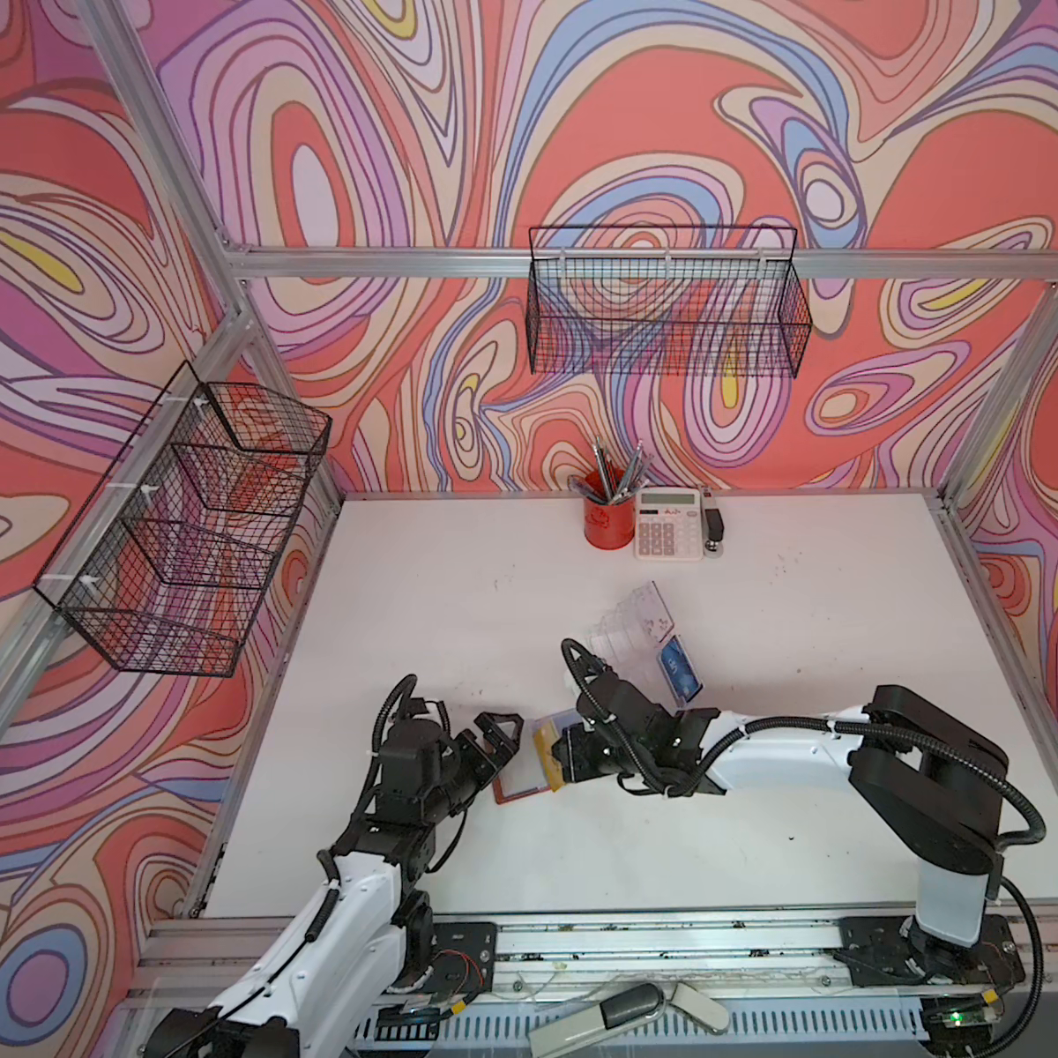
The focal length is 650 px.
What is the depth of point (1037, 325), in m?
1.007
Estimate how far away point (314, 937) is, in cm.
50.1
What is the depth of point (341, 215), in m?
0.897
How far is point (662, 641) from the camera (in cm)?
92.7
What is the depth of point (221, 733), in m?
0.921
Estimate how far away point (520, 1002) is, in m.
0.719
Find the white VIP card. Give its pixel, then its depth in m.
(648, 596), 0.968 m
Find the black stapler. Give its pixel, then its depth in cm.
(715, 526), 113.1 cm
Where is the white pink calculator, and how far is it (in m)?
(668, 522), 1.176 m
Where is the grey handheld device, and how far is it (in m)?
(642, 998), 0.672 m
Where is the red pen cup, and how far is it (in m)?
(608, 503), 1.077 m
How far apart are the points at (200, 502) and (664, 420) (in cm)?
72.7
